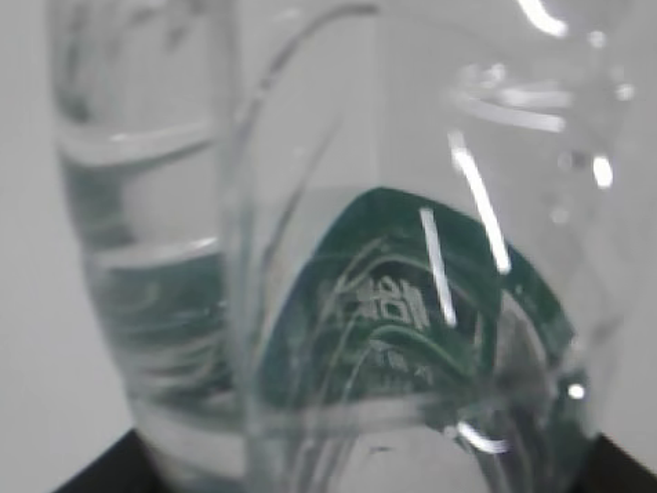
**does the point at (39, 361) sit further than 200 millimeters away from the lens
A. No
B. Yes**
B

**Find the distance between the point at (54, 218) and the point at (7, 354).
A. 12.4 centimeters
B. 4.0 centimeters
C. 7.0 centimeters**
C

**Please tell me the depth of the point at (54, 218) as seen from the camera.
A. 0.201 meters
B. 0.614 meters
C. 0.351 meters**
C

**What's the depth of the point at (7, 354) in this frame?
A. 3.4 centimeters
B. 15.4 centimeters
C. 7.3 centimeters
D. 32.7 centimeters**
D

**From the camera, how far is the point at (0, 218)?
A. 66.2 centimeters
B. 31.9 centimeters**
B

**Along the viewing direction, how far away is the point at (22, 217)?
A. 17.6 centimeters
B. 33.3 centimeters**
B

